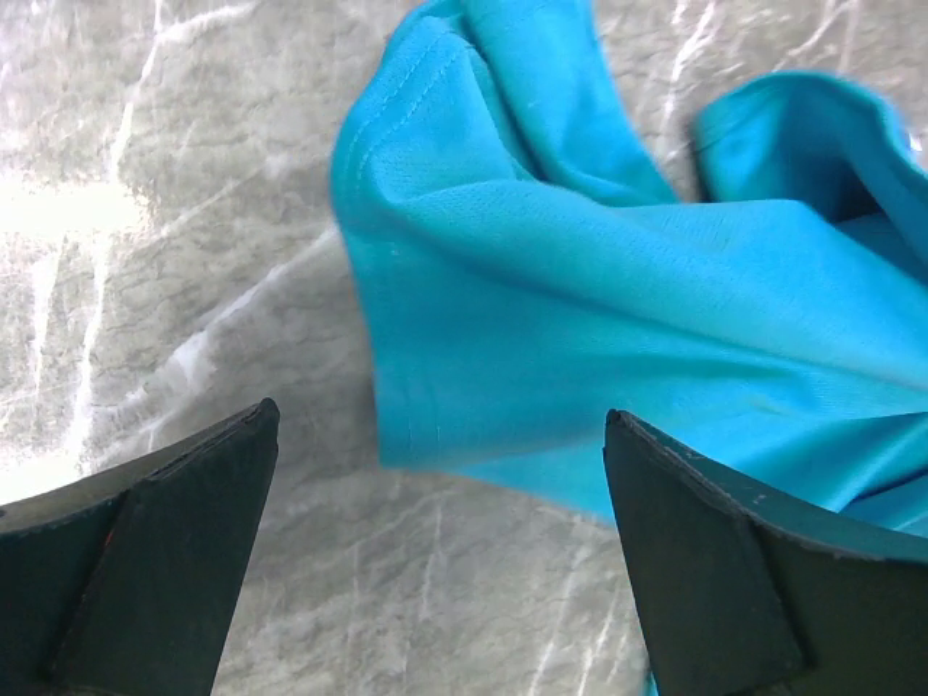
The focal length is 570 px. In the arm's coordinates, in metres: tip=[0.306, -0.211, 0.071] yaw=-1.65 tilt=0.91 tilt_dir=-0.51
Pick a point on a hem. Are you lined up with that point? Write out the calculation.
Hem: at (409, 444)
Spot straight below the gripper: (377, 392)
Gap right in the picture ≈ 0.010 m
Gap up in the picture ≈ -0.018 m
Picture right, in the arm's axes = (cos(yaw), sin(yaw)) = (cos(-1.65), sin(-1.65)) = (-0.079, -0.997)
Picture up, in the arm's axes = (-sin(yaw), cos(yaw)) = (0.997, -0.079)
Move = gap right × picture right + gap up × picture up = 0.010 × (-0.079, -0.997) + (-0.018) × (0.997, -0.079) = (-0.019, -0.009) m
Goal = tip + move = (0.306, -0.211) + (-0.019, -0.009) = (0.287, -0.220) m
Distance to move = √((-0.019)² + (-0.009)²) = 0.021 m
Lined up (within 0.02 m)? 0.021 ≥ 0.02, so no
